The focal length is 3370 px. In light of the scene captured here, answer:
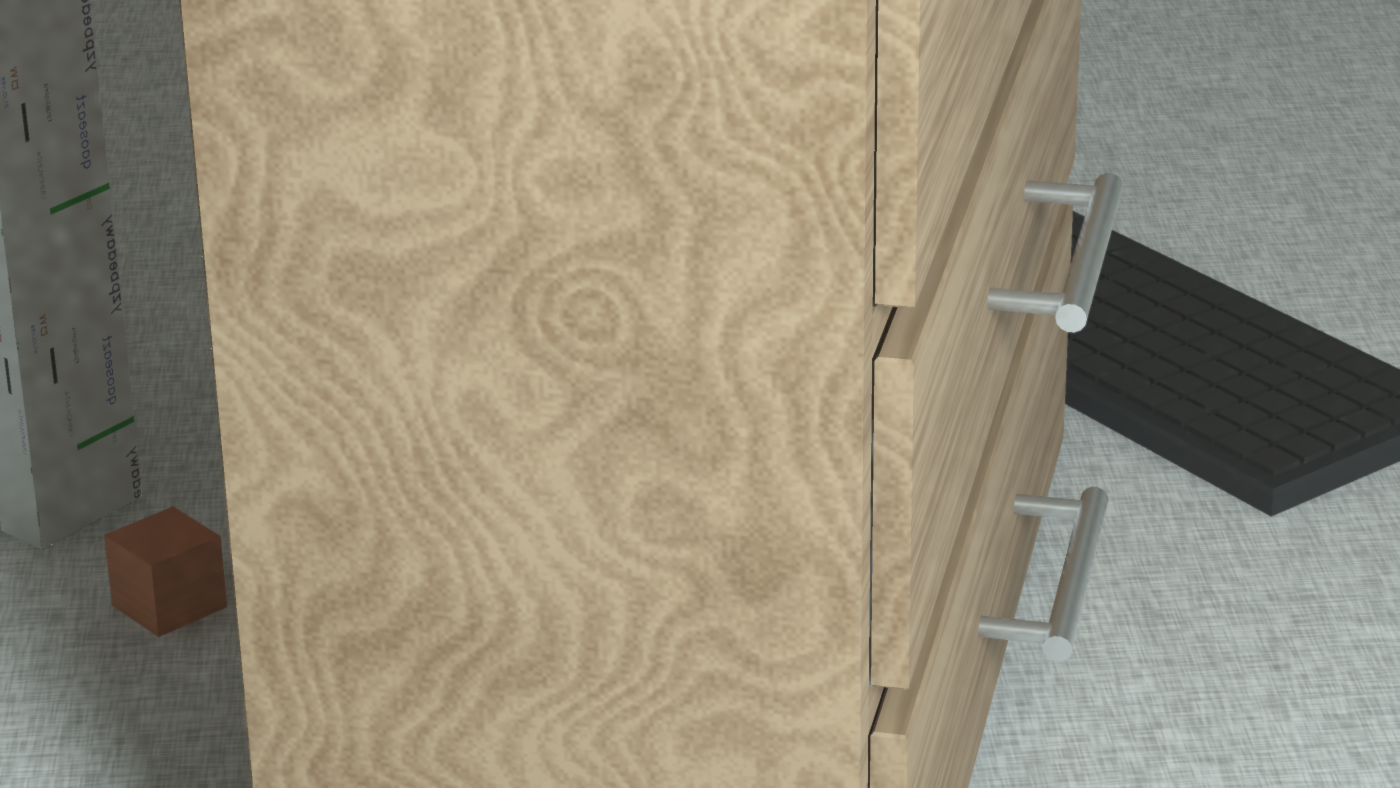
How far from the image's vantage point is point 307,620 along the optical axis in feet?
3.54

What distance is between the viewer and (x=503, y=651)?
106.8cm

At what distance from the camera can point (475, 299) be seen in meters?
1.01

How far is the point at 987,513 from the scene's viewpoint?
1234 millimetres

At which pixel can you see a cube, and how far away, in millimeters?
(165,571), 1377 millimeters

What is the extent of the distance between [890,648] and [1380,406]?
52.1cm

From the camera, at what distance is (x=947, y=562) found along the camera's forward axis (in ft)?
3.72

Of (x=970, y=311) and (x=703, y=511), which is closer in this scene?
(x=703, y=511)

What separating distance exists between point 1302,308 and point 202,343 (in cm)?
53.4

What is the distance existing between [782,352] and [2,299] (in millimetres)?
511

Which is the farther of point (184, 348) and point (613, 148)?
point (184, 348)

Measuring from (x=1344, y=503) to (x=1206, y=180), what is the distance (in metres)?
0.34

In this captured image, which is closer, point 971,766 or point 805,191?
point 805,191

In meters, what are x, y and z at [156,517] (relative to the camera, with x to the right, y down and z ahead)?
(-0.227, 0.052, 1.405)

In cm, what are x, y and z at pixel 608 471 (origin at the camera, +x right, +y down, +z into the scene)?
(-2.8, 2.4, 102.8)

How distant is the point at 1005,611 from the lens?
1.32 meters

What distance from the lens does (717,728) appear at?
1.06 metres

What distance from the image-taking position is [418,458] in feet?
3.42
